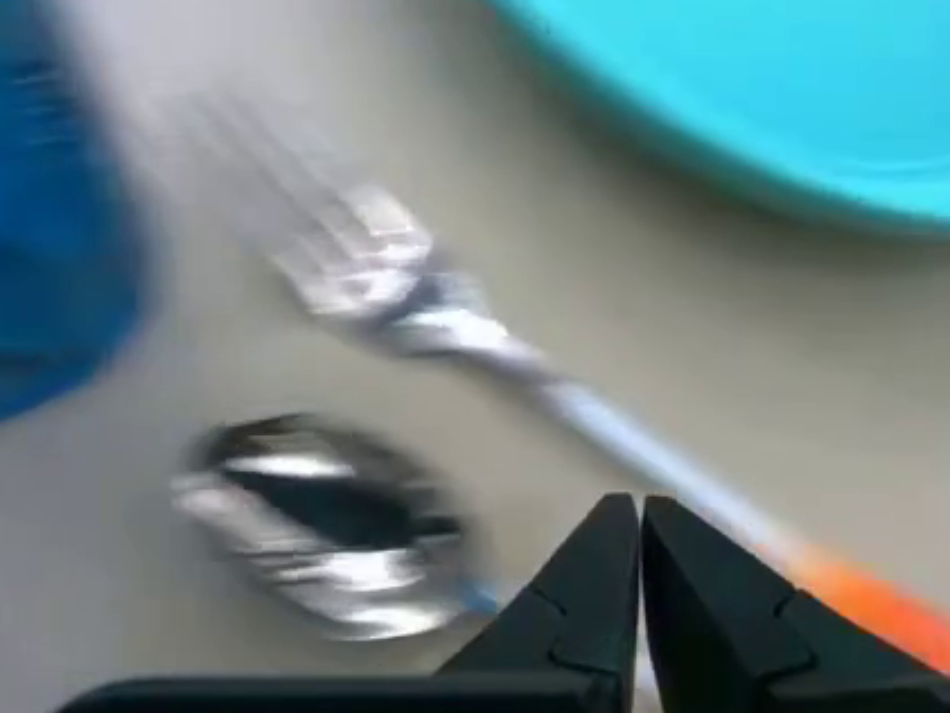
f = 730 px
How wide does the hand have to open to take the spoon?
Just about 3.3 centimeters.
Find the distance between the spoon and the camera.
Roughly 13.2 centimeters.
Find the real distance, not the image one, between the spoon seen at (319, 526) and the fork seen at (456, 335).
Estimated: 4.6 centimeters.
